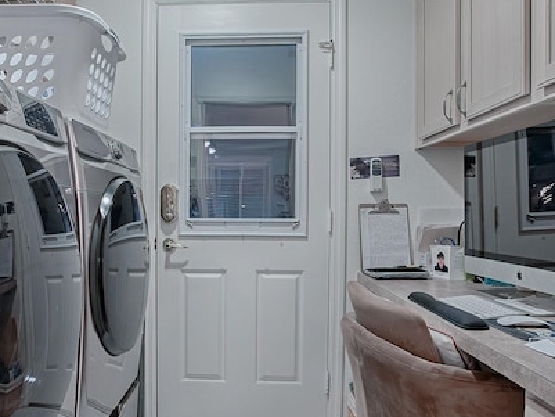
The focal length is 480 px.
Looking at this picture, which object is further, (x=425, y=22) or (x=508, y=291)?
(x=425, y=22)

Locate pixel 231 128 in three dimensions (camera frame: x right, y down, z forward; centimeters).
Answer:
(-23, -39, 236)

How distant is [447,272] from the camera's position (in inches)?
88.4

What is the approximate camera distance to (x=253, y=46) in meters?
2.39

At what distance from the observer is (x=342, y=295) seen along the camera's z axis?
7.69ft

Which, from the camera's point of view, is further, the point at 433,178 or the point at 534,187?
the point at 433,178

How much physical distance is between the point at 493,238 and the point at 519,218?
6.7 inches

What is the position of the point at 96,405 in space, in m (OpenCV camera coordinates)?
(-0.52, 0.57, 1.33)

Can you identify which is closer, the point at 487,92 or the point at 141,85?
the point at 487,92

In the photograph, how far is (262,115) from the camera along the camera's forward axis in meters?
2.38

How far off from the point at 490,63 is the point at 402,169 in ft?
2.47

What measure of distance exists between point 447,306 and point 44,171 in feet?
3.83

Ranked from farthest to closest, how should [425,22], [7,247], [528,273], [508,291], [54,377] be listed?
[425,22]
[508,291]
[528,273]
[54,377]
[7,247]

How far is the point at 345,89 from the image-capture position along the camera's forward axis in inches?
93.2

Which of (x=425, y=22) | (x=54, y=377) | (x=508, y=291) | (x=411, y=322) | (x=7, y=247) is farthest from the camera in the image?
(x=425, y=22)

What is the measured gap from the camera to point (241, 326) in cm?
232

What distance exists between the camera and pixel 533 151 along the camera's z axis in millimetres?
1618

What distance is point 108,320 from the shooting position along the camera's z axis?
135cm

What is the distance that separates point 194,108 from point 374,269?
115 centimetres

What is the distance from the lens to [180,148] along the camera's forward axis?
2.33m

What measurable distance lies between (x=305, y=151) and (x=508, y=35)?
993 millimetres

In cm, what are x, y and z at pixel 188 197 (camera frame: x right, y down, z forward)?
(-44, -5, 232)

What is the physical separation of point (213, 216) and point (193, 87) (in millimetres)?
643
